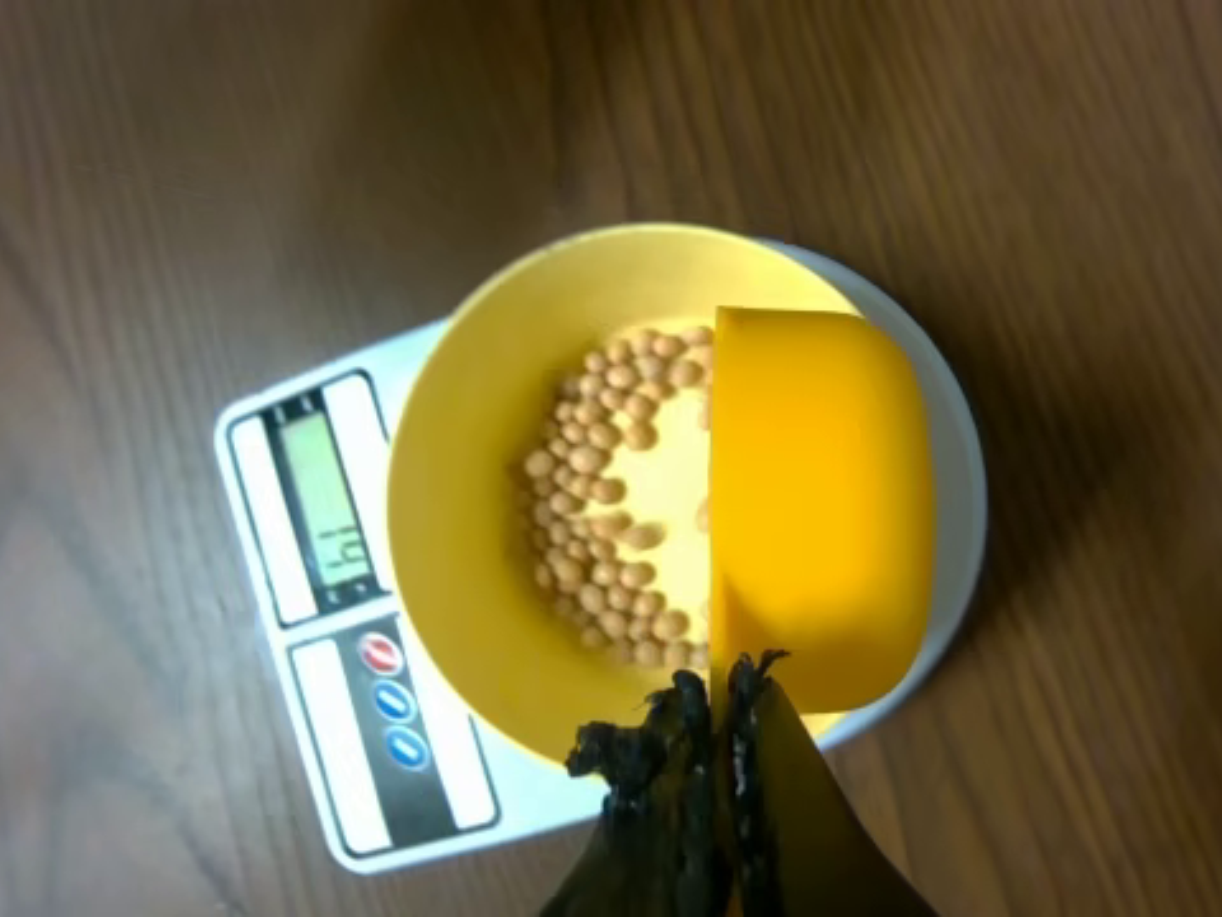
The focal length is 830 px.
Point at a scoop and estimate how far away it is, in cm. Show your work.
Pixel: (818, 459)
Edges: (822, 314), (822, 711)
Apparent span = 711 - 314 = 397 px
Real span: about 5.9 cm
Distance from the camera = focal length * real span / apparent span = 830 * 5.9 / 397 = 12.3 cm
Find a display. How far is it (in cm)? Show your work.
Pixel: (309, 441)
Edges: (300, 418), (346, 579)
Apparent span = sqrt((346 - 300)^2 + (579 - 418)^2) = 167 px
Real span: about 5.2 cm
Distance from the camera = focal length * real span / apparent span = 830 * 5.2 / 167 = 25.8 cm
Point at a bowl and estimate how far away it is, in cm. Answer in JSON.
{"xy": [619, 278], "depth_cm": 19.1}
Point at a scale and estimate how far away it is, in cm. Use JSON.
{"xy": [434, 790], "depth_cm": 24.4}
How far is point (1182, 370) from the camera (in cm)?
24.3
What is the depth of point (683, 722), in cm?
8.7
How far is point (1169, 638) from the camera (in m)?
0.241
